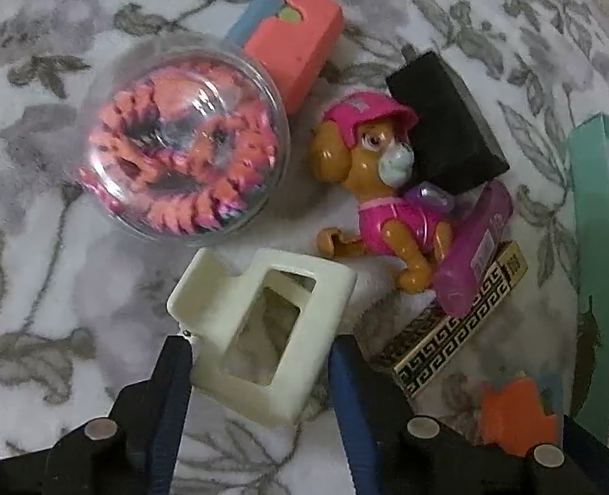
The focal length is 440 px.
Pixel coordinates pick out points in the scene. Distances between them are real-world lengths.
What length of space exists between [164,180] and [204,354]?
5.3cm

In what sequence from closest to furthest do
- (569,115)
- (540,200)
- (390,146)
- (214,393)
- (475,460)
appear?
(475,460)
(214,393)
(390,146)
(540,200)
(569,115)

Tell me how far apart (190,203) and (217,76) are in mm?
42

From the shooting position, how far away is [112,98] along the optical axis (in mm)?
126

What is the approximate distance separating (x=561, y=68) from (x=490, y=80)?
0.272 feet

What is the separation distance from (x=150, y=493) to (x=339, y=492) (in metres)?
0.103

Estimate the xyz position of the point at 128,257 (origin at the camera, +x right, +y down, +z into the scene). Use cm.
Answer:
(-6.3, 0.4, 14.7)

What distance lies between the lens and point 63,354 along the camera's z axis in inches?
5.24

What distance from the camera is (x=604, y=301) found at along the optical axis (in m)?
0.179

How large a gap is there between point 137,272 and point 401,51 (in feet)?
0.547

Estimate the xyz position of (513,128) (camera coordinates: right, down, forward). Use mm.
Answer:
(117, -64, 215)

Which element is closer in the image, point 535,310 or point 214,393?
point 214,393

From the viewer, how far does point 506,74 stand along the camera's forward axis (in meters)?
0.223

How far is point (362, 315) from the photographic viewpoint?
0.166 m

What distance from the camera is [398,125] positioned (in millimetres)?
157

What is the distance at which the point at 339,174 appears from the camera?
0.152m

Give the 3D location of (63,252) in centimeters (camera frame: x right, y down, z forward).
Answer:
(-8.7, 0.2, 14.1)

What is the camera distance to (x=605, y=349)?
0.560 feet

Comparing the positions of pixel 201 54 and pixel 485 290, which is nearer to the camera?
pixel 201 54

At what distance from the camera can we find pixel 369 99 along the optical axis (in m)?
0.151

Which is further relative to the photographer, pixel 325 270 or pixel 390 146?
pixel 390 146

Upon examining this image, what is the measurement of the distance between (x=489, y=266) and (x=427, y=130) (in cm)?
5.8

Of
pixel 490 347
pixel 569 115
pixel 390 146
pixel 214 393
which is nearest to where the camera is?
pixel 214 393
